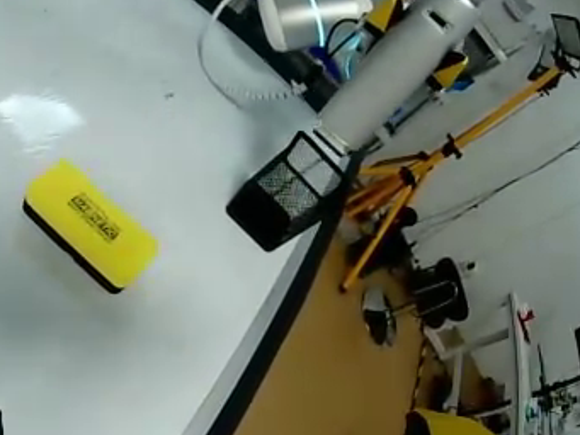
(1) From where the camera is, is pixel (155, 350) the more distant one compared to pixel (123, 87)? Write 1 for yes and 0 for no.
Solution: 0
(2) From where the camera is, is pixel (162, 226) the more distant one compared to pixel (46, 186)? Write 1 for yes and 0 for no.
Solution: 1
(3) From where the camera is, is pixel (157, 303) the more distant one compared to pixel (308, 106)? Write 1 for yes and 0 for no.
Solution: 0
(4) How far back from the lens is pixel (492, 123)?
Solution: 164.6 centimetres.
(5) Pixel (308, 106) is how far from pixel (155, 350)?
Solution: 57.2 centimetres.
